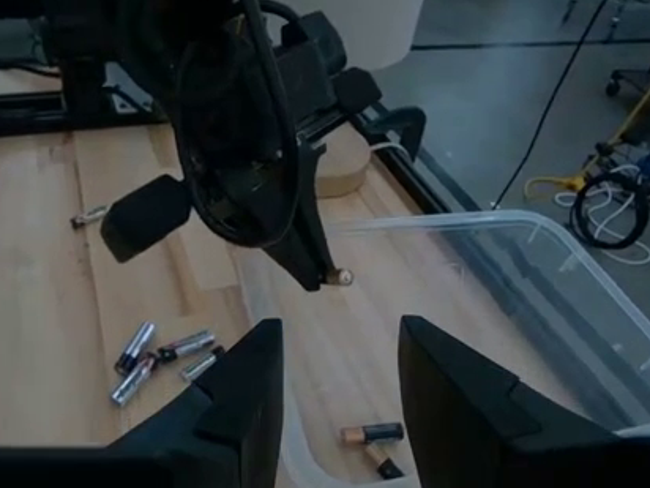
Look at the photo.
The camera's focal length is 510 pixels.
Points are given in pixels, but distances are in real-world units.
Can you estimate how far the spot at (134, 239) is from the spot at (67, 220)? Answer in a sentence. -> The straight-line distance between the spot at (67, 220) and the spot at (134, 239) is 0.334 meters.
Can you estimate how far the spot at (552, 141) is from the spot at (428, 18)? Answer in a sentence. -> The straight-line distance between the spot at (428, 18) and the spot at (552, 141) is 1.552 meters.
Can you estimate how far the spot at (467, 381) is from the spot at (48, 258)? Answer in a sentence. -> The straight-line distance between the spot at (48, 258) and the spot at (467, 381) is 0.501 meters.
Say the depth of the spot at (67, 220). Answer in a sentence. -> Looking through the camera, the spot at (67, 220) is about 0.524 meters away.
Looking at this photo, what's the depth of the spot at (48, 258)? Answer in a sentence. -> The distance from the camera to the spot at (48, 258) is 0.482 meters.
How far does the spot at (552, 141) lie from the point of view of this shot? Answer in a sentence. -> The distance from the camera to the spot at (552, 141) is 2.718 meters.
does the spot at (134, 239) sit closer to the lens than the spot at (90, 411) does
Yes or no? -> yes
